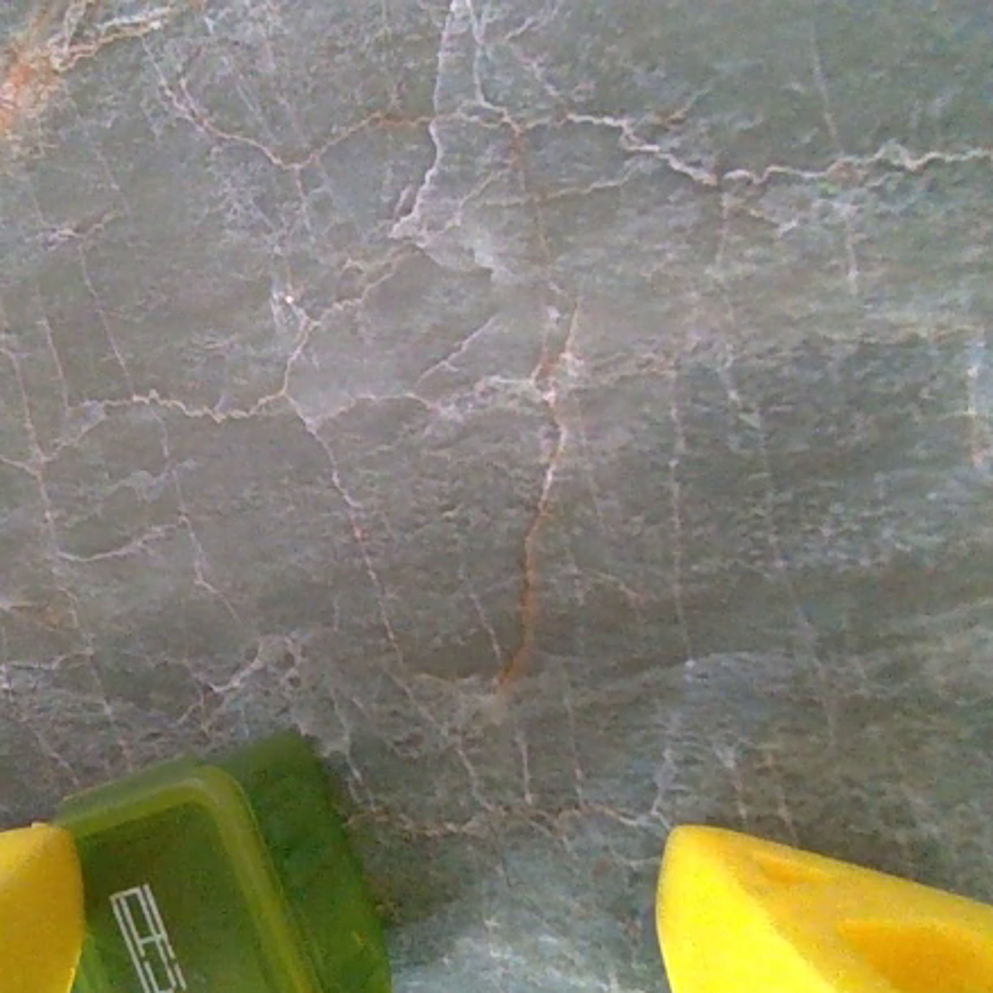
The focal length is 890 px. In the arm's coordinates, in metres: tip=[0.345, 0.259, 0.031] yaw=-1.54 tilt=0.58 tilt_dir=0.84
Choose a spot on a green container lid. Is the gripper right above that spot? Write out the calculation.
Green container lid: at (234, 960)
Spot straight below the gripper: (416, 824)
Error right in the picture: about -0.010 m
Error up in the picture: about -0.007 m
Picture right, in the arm's axes = (cos(yaw), sin(yaw)) = (cos(-1.54), sin(-1.54)) = (0.031, -1.000)
Picture up, in the arm's axes = (-sin(yaw), cos(yaw)) = (1.000, 0.031)
Move = error right * picture right + error up * picture up = -0.010 * (0.031, -1.000) + (-0.007) * (1.000, 0.031) = (-0.007, 0.010) m
Target = tip + move = (0.345, 0.259) + (-0.007, 0.010) = (0.338, 0.269) m
Distance to move = sqrt((-0.007)^2 + 0.010^2) = 0.012 m
Lined up (within 0.02 m)? 0.012 < 0.02, so yes
